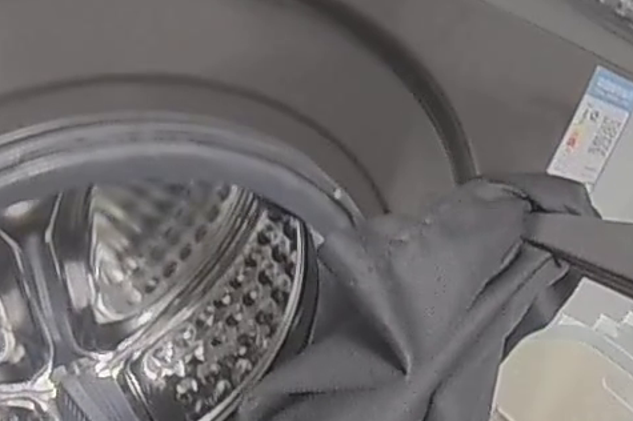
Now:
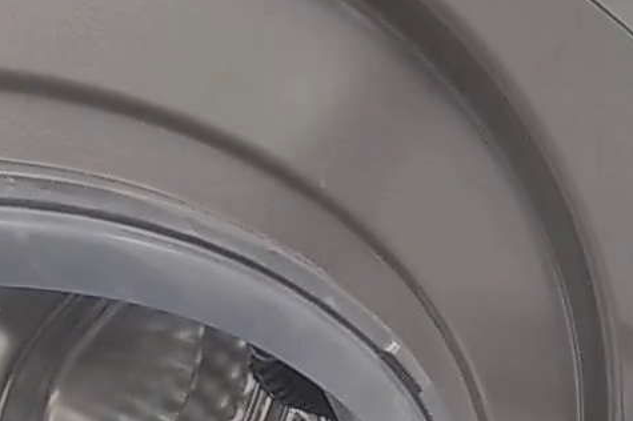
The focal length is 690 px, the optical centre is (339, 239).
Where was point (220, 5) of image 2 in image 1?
[251, 32]
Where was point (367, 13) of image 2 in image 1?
[331, 25]
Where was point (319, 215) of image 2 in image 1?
[300, 128]
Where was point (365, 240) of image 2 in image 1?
[325, 138]
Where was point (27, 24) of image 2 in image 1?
[154, 54]
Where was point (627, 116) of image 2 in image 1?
[495, 60]
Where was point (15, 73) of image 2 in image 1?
[149, 78]
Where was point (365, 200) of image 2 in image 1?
[326, 118]
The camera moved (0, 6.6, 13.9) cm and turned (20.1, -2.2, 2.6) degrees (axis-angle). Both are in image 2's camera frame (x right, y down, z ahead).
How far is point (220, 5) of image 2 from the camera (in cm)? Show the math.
Match in image 1: (251, 32)
Lens distortion: too large to triangulate
Depth ≈ 14.2 cm
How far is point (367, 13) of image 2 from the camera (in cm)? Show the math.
Match in image 1: (331, 25)
Lens distortion: too large to triangulate
Depth ≈ 15.8 cm
